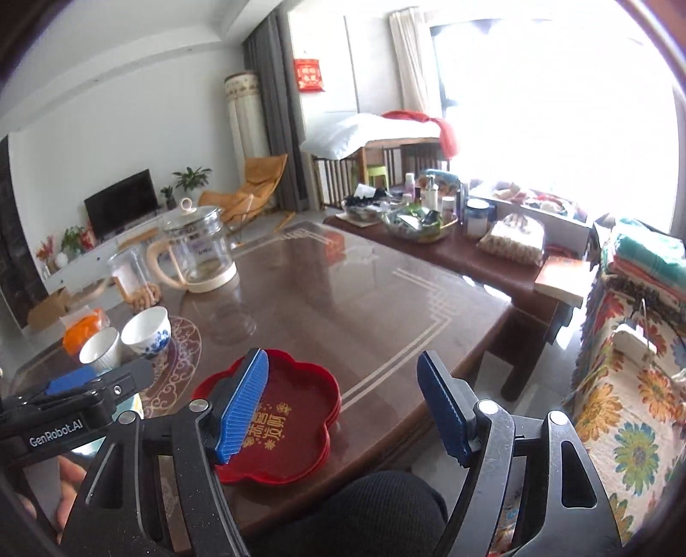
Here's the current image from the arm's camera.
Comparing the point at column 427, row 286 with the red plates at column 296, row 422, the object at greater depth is the point at column 427, row 286.
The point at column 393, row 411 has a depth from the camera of 0.28 meters.
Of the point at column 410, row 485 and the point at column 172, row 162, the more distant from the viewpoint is the point at column 172, row 162.
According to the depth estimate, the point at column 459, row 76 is 2.18 meters from the camera.
